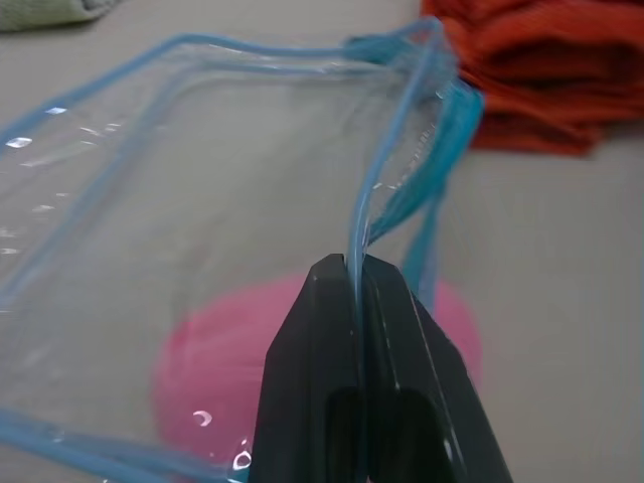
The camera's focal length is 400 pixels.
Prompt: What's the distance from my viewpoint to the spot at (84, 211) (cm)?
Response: 20.5 cm

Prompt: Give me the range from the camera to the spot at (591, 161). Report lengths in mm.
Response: 177 mm

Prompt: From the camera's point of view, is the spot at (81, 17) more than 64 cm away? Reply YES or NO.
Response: NO

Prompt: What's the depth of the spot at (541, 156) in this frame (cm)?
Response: 18.1 cm

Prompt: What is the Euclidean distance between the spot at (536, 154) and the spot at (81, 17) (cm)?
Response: 44.4 cm

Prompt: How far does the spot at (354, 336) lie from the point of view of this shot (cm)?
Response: 6.6 cm

